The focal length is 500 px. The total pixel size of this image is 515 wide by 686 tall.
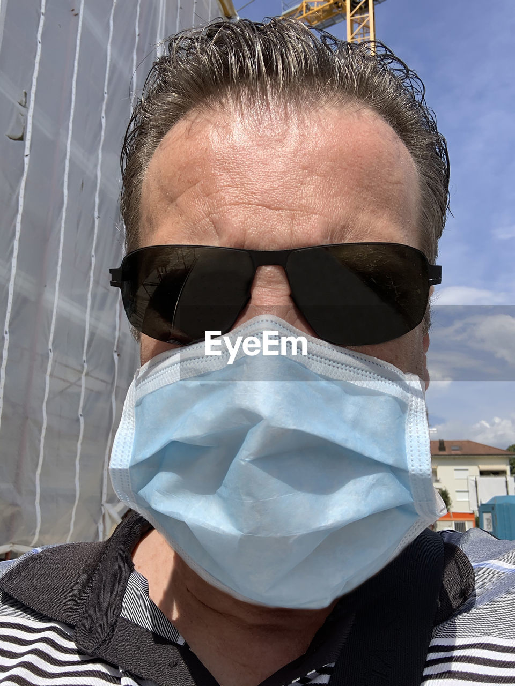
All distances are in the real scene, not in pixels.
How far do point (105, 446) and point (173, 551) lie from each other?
2405 mm

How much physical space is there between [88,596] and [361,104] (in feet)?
4.50

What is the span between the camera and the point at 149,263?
1176 millimetres

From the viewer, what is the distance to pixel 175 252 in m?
1.13

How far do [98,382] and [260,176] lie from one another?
2.65 meters

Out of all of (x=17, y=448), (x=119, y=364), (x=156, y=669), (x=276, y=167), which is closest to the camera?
(x=156, y=669)

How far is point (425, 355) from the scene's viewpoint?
1.30 m

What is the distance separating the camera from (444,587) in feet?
3.49

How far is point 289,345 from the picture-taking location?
3.22 ft

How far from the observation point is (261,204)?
43.3 inches

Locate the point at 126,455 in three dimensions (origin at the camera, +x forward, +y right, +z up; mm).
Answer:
(1074, -282, -243)

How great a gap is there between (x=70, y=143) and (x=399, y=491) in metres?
2.98

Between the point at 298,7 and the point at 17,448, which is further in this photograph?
the point at 298,7

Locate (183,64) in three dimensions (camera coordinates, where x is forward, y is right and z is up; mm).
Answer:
(1446, -215, 808)

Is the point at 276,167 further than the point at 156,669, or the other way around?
the point at 276,167

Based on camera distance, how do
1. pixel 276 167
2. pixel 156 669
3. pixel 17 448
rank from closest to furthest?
pixel 156 669
pixel 276 167
pixel 17 448

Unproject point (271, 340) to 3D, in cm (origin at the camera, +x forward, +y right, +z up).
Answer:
(98, 3, 1)

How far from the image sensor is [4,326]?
2533mm

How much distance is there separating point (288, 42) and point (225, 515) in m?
1.26

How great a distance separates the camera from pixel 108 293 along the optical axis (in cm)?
354

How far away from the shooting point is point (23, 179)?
105 inches

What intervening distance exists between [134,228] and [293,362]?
0.77 meters
